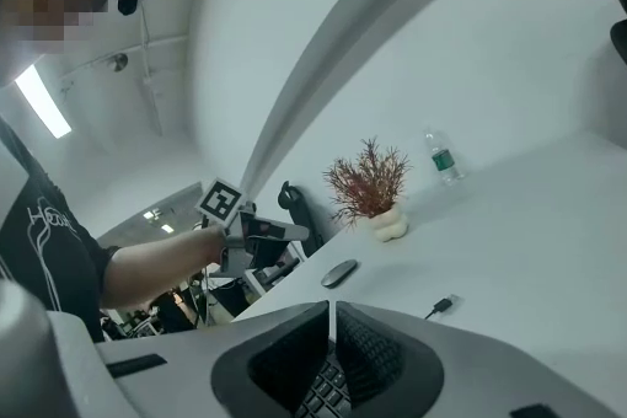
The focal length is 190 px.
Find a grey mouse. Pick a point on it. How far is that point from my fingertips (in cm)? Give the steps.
Where the fingertips would meet: pixel (323, 301), depth ≈ 10.7 cm
Grey mouse: pixel (338, 272), depth ≈ 45.7 cm
Ahead = object depth - fingertip depth = 45.7 - 10.7 = 35.0 cm
Right of the fingertips ≈ 1.7 cm
Down from the fingertips ≈ 9.3 cm
Straight-line distance = √(ahead² + right² + down²) = √(35.0² + 1.7² + 9.3²) = 36.3 cm
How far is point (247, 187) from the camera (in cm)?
194.2
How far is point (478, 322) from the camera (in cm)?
15.6
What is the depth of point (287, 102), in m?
0.89
